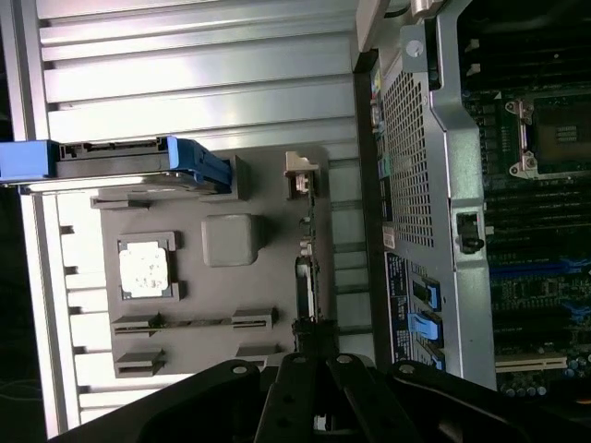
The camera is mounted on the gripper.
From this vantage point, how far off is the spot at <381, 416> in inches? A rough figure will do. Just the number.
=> 3
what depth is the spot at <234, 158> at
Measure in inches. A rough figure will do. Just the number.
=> 12
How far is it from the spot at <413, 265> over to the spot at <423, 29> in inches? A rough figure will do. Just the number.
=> 7
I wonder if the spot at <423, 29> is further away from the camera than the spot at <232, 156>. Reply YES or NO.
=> NO
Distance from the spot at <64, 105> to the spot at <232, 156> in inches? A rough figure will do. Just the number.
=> 8
